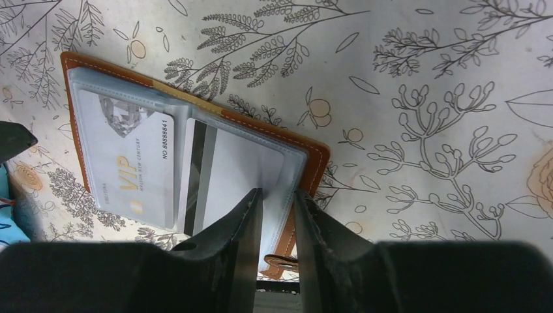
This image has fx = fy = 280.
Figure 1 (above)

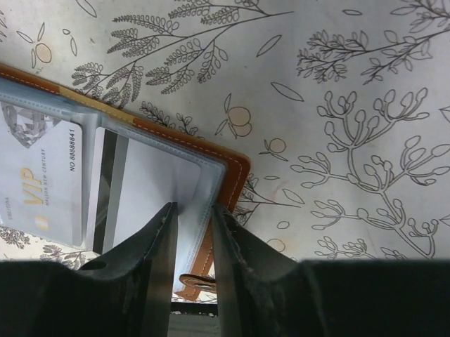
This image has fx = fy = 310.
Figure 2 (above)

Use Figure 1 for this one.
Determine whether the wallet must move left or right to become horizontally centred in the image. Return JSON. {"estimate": "right"}
